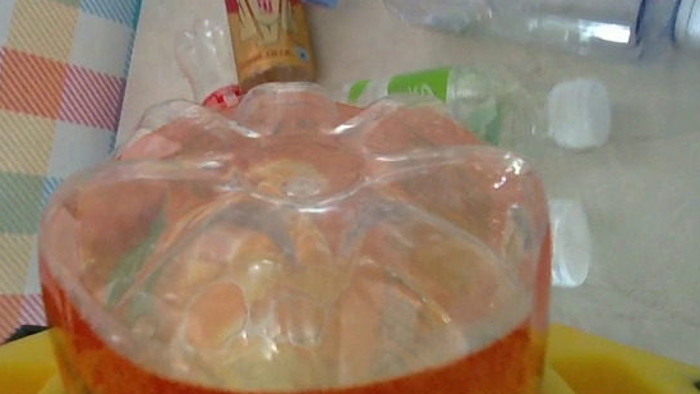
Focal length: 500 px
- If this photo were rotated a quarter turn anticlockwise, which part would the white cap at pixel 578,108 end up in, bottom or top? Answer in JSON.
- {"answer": "top"}
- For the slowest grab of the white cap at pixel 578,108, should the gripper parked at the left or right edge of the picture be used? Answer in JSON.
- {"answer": "left"}
